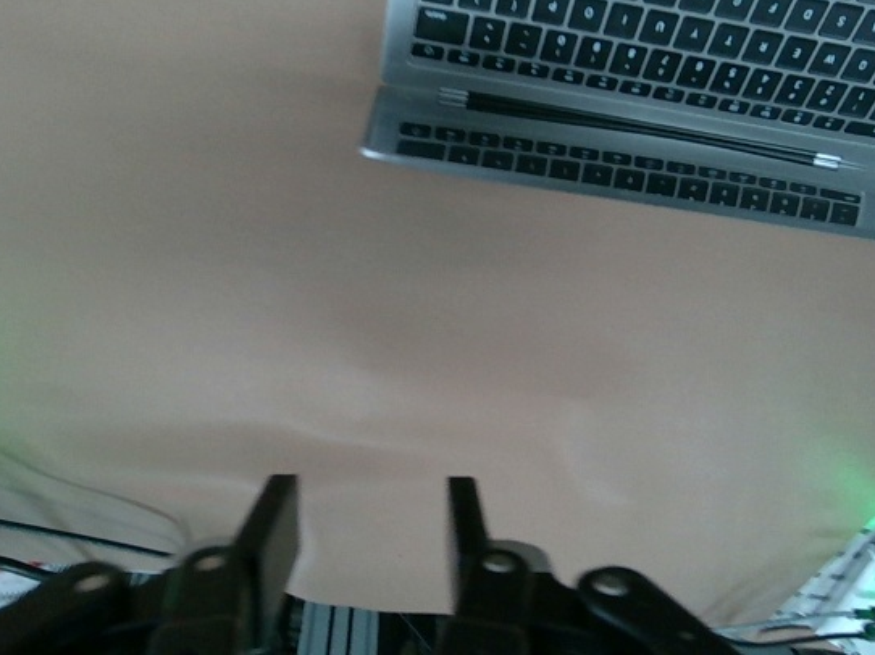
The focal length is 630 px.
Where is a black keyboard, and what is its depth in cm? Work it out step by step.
Location: (590, 166)
Edge pixels: (398, 142), (858, 208)
Size in pixels = sqrt((858 - 398)**2 + (208 - 142)**2) = 465 px
Physical size ~ 25.7 cm
Depth = focal length * physical size / size in pixels = 630 * 25.7 / 465 = 34.8 cm
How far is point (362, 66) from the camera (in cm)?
33.4
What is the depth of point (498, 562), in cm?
11.6
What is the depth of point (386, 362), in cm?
45.5
